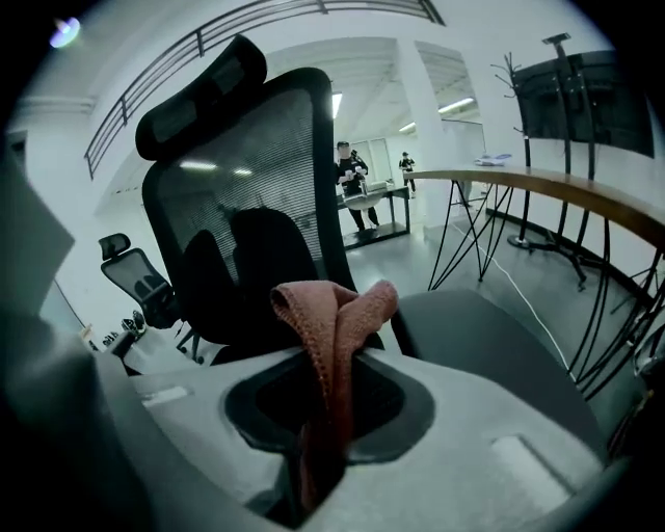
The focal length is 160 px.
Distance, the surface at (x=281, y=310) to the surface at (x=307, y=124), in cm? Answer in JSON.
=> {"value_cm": 28}
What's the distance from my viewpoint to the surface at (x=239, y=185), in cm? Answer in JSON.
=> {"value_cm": 23}
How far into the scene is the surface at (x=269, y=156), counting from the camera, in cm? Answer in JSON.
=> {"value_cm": 22}
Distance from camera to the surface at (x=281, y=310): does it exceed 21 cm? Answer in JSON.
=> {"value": false}
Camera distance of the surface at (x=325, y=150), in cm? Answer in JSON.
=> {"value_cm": 21}
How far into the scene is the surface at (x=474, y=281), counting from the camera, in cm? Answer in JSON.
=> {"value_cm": 88}
